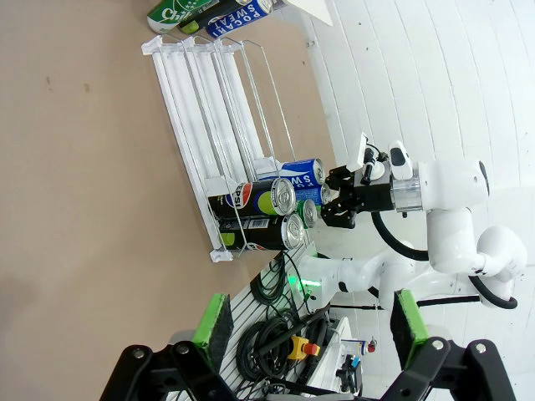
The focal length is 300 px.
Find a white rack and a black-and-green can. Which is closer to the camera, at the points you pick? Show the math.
White rack: pixel (203, 91), depth ≈ 50.5 cm
Black-and-green can: pixel (262, 198), depth ≈ 42.5 cm
Compare the depths: 42.5 < 50.5
Answer: black-and-green can
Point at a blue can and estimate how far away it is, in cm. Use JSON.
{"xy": [320, 194], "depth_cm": 56.0}
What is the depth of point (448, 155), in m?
1.661
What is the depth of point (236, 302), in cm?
76.7
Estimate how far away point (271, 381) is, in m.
0.761
